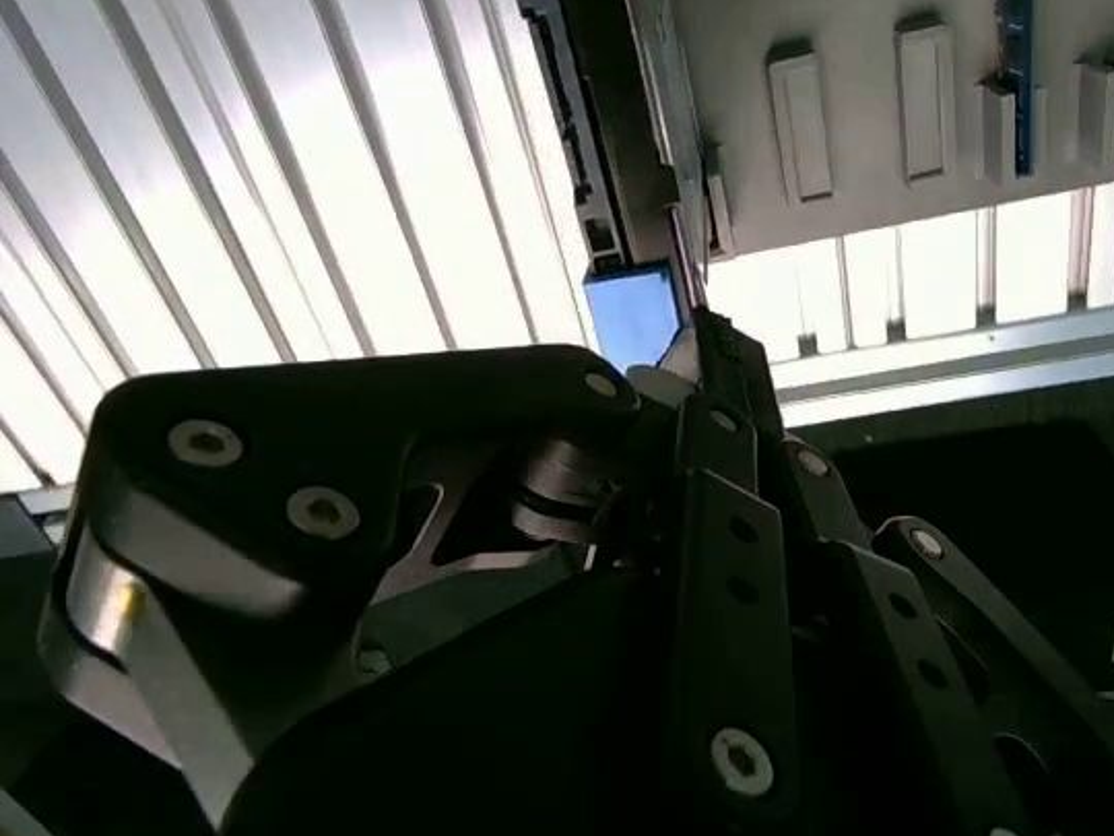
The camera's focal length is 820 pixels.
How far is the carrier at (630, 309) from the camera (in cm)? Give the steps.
Real span ≈ 2.0 cm
Edge pixels: (594, 317), (676, 300)
Span in pixels = √((676 − 594)² + (317 − 300)²) = 84 px
Distance = focal length × real span / span in pixels = 820 × 2.0 / 84 = 19.5 cm
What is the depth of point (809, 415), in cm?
39.0
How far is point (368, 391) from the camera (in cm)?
9.5
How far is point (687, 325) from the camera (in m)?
0.163
